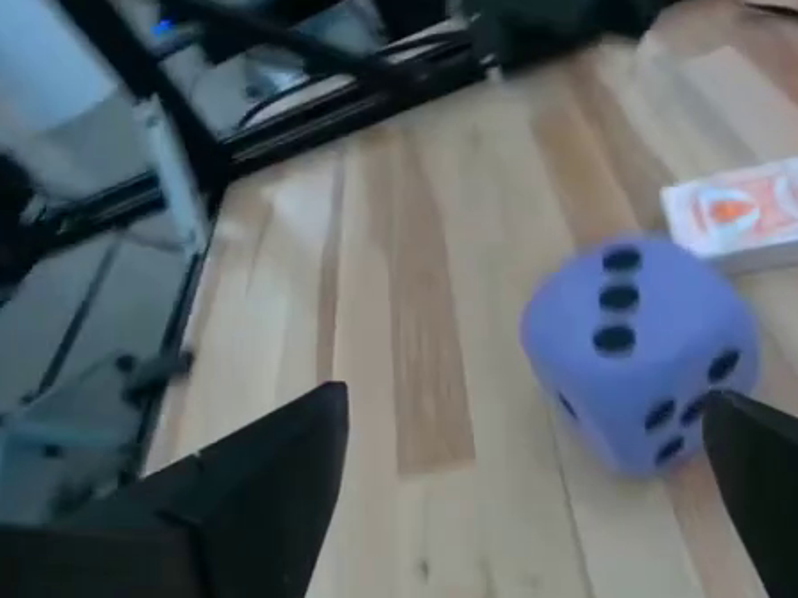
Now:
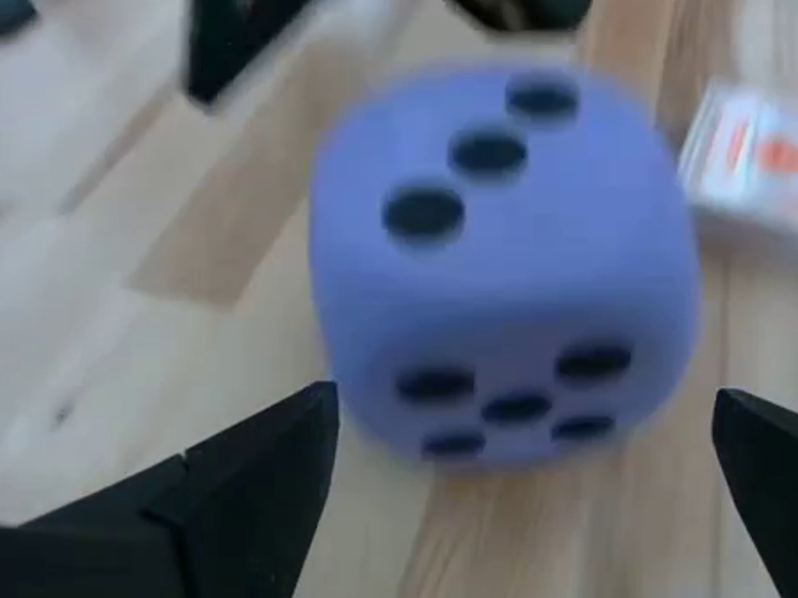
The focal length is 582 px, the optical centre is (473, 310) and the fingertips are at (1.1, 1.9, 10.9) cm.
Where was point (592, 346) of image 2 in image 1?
[721, 357]
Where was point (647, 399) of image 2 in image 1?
[755, 370]
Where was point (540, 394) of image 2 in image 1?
[705, 394]
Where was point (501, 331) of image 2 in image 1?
[680, 372]
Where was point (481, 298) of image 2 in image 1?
[665, 362]
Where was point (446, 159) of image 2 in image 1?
[603, 309]
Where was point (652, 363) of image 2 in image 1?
[748, 352]
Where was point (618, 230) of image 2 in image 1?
[707, 304]
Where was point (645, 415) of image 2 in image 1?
[755, 381]
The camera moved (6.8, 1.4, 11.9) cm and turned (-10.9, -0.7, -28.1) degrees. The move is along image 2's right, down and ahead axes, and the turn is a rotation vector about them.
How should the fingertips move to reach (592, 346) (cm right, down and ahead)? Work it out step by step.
Match in image 1: (721, 357)
Lens distortion: small
Corrected for the turn = (721, 357) rotated by (10.9, 0.7, 28.1) degrees = (701, 362)
Disparity in x = 701 - 592 = 109 px
Pixels from centre = 701 - 473 = 228 px
Depth = (focal length * move right - pixels from centre * move ahead) / disparity = (582 * 6.8 - 228 * 11.9) / 109 = (3957.6 - 2713.2) / 109 = 1244.4 / 109 = 11.4 cm
Right of the camera = (x - centre x) * depth / focal length = (592 - 473) * 11.4 / 582 = 2.3 cm
Down from the camera = (y - centre y) * depth / focal length = (346 - 310) * 11.4 / 582 = 0.7 cm
From the fingertips = (right, down, depth) - fingertips = (2.3, 0.7, 11.4) - (1.1, 1.9, 10.9) = (1.2, -1.2, 0.5) cm
Would closing now pinch that exact spot? maybe
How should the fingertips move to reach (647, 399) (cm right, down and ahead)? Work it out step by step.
Match in image 1: (755, 370)
Lens distortion: small
Corrected for the turn = (755, 370) rotated by (10.9, 0.7, 28.1) degrees = (723, 389)
Disparity in x = 723 - 647 = 76 px
Pixels from centre = 723 - 473 = 250 px
Depth = (focal length * move right - pixels from centre * move ahead) / disparity = (582 * 6.8 - 250 * 11.9) / 76 = (3957.6 - 2975) / 76 = 982.6 / 76 = 12.9 cm
Right of the camera = (x - centre x) * depth / focal length = (647 - 473) * 12.9 / 582 = 3.9 cm
Down from the camera = (y - centre y) * depth / focal length = (399 - 310) * 12.9 / 582 = 2.0 cm
From the fingertips = (right, down, depth) - fingertips = (3.9, 2.0, 12.9) - (1.1, 1.9, 10.9) = (2.8, 0.1, 2.0) cm
Would closing now pinch that exact spot? no
